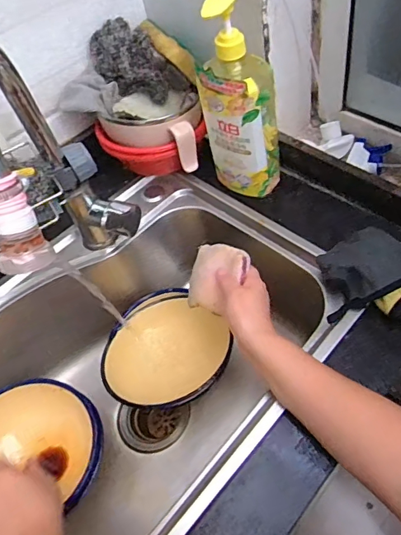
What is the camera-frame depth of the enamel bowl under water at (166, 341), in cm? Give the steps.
Opposite edges: (103, 353), (231, 352)
Actual size across the line of sight ≈ 19.9 cm
Apparent size = √((231 − 103)² + (353 − 352)²) = 128 px
Focal length ≈ 430 px
Depth = focal length × actual size / apparent size = 430 × 19.9 / 128 = 66.9 cm
